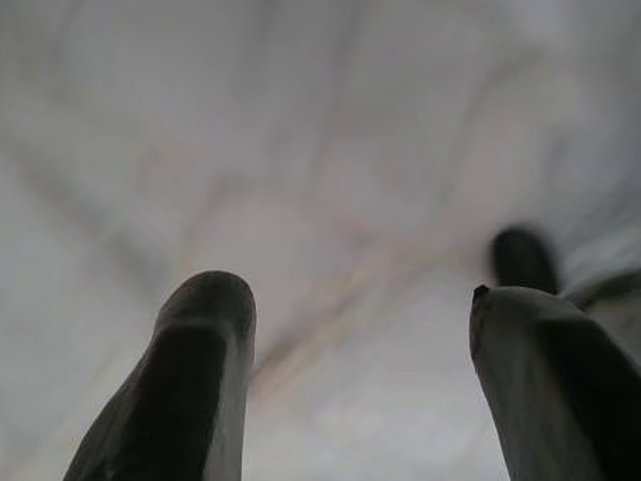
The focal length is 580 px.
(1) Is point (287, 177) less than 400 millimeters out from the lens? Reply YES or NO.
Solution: NO
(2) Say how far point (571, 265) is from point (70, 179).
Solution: Approx. 641 millimeters
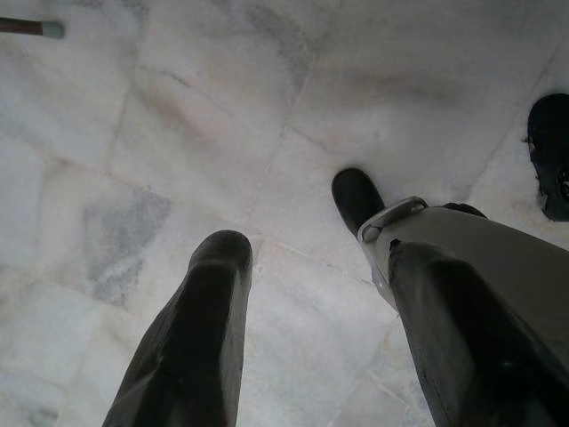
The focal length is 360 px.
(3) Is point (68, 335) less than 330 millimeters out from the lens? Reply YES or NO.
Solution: NO
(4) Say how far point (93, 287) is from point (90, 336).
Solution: Approx. 114 millimeters
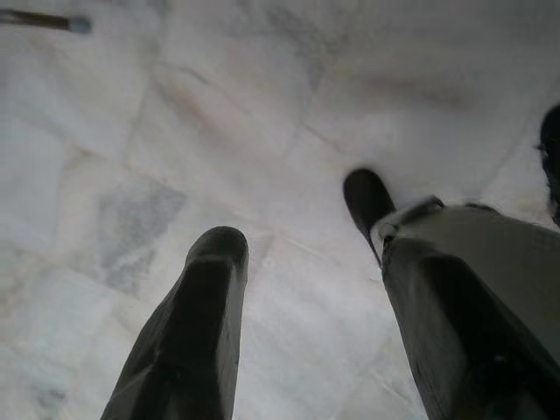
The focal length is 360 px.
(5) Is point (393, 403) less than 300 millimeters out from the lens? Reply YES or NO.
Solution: NO
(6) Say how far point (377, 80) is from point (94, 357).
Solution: Approx. 830 millimeters
